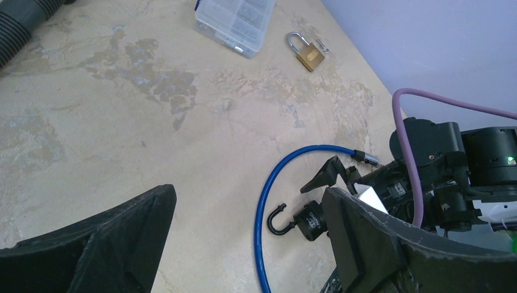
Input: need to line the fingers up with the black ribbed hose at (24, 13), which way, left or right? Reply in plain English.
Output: The answer is left.
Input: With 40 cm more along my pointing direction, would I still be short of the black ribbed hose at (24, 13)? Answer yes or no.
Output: No.
